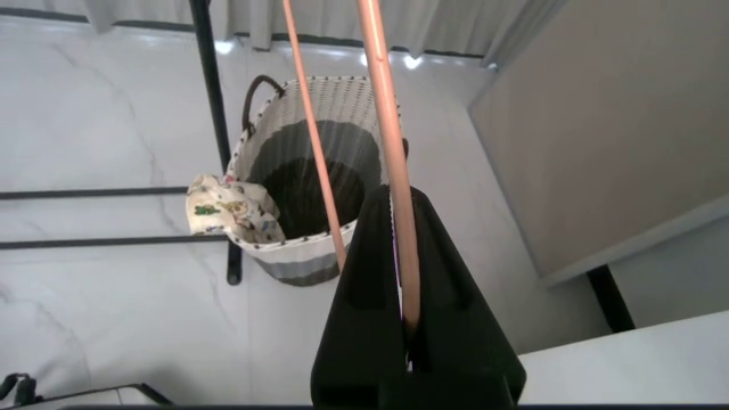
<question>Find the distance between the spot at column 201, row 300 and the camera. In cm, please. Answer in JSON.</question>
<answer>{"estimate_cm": 99.4}</answer>
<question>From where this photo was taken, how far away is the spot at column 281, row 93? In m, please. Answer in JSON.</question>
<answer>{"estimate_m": 0.820}</answer>
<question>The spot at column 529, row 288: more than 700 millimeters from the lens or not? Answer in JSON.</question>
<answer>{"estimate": true}</answer>
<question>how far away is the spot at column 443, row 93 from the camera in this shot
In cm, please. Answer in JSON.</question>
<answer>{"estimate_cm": 159.1}</answer>
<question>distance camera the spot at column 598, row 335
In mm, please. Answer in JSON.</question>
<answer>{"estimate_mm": 1234}</answer>
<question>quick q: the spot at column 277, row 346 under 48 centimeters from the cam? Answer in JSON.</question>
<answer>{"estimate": false}</answer>
